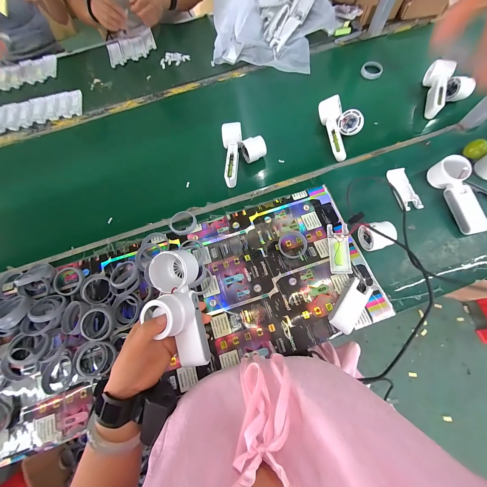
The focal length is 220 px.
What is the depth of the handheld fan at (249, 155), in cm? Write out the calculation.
Endpoints: (233, 122), (233, 188)
Actual size ≈ 16.1 cm
Apparent size = 188 - 122 = 66 px
Depth = focal length * actual size / apparent size = 220 * 16.1 / 66 = 53.7 cm
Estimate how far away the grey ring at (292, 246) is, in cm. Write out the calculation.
Endpoints: (278, 244), (307, 244)
Actual size ≈ 6.3 cm
Apparent size = 307 - 278 = 29 px
Depth = focal length * actual size / apparent size = 220 * 6.3 / 29 = 47.8 cm
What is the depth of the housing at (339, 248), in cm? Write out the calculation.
Endpoints: (342, 222), (346, 274)
Actual size ≈ 10.6 cm
Apparent size = sqrt((346 - 342)^2 + (274 - 222)^2) = 52 px
Depth = focal length * actual size / apparent size = 220 * 10.6 / 52 = 44.8 cm
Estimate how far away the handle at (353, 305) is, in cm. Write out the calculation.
Endpoints: (365, 283), (340, 331)
Actual size ≈ 10.4 cm
Apparent size = sqrt((365 - 340)^2 + (331 - 283)^2) = 54 px
Depth = focal length * actual size / apparent size = 220 * 10.4 / 54 = 42.4 cm
